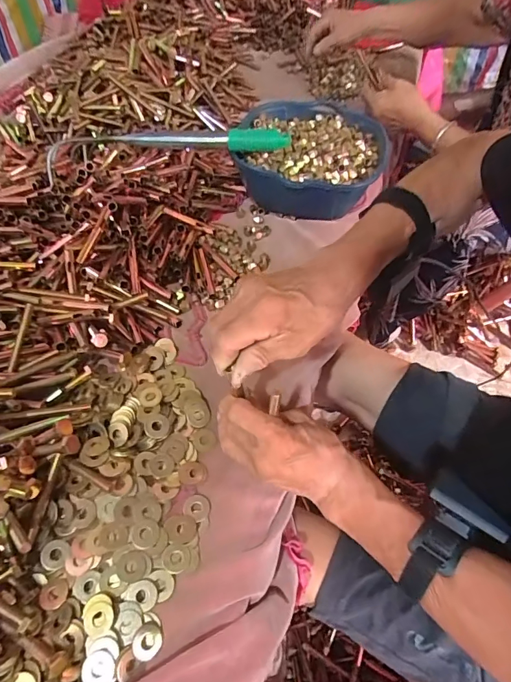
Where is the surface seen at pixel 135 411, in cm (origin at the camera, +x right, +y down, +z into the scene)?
(-12.6, 7.6, 44.0)

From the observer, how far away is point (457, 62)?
1.356 m

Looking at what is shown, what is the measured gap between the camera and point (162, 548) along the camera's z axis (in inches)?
14.48

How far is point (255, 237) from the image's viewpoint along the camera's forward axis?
62.6 centimetres

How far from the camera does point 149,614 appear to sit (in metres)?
0.337

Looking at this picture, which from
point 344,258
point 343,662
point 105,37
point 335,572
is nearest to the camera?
point 344,258

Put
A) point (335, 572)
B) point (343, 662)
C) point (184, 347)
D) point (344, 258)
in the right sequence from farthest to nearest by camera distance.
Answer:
point (343, 662) → point (184, 347) → point (335, 572) → point (344, 258)

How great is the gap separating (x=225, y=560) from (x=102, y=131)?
0.728 m

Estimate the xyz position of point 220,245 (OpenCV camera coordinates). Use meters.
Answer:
(-0.050, -0.135, 0.614)

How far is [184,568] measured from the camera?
359 millimetres

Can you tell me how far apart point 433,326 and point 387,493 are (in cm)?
78.1

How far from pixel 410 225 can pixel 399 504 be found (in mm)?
247

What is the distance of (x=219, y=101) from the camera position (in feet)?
2.807

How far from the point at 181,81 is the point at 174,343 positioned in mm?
593

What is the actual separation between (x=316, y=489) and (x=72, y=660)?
0.786ft

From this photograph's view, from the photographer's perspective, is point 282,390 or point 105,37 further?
point 105,37

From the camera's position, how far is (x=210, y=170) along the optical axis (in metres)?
0.688

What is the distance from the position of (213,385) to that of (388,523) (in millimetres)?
242

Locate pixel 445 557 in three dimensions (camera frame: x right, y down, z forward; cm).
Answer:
(14.8, 17.0, 31.6)

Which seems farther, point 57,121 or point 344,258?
point 57,121

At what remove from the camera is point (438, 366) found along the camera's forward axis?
1.029 meters

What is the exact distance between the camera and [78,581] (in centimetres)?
35.3

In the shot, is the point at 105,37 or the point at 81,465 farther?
the point at 105,37
